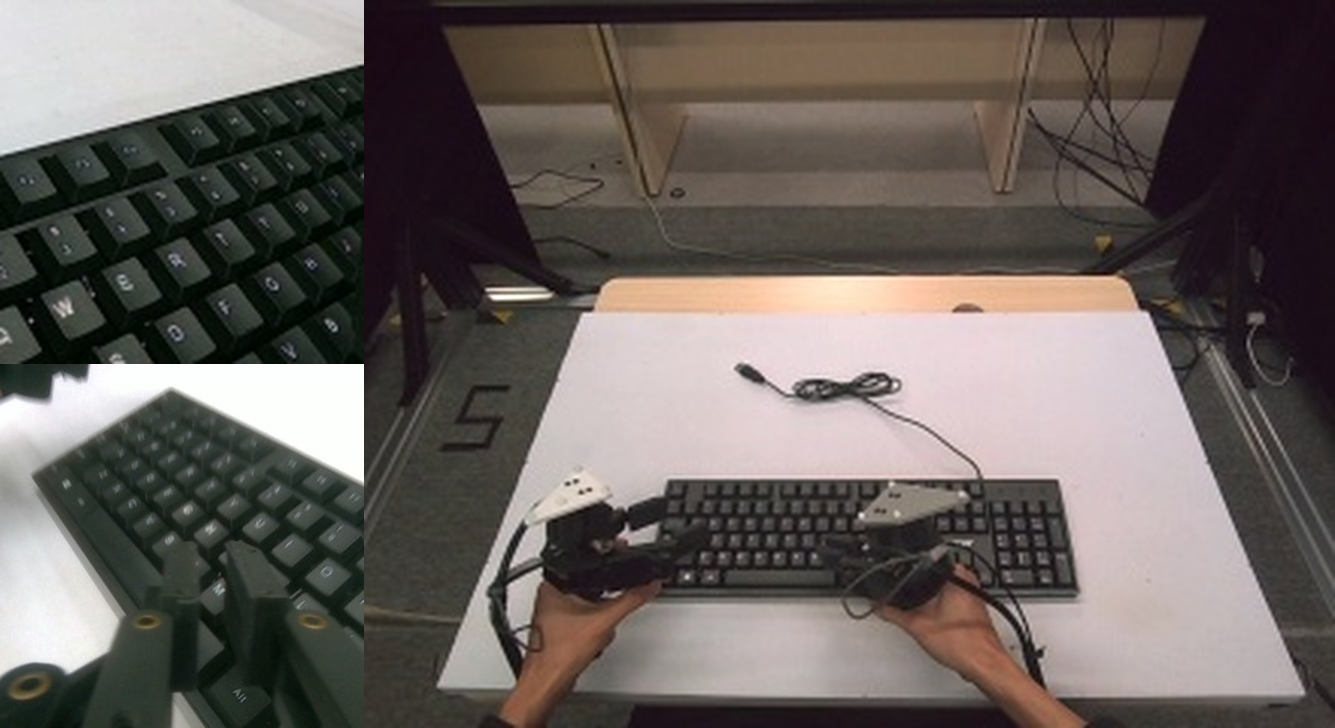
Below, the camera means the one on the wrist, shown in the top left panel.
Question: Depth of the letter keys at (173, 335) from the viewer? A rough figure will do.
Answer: 6 inches

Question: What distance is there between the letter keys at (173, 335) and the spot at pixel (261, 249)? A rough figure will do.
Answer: 2 inches

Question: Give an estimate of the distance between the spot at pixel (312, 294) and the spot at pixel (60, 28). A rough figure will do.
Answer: 6 inches

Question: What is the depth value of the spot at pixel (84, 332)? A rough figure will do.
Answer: 6 inches

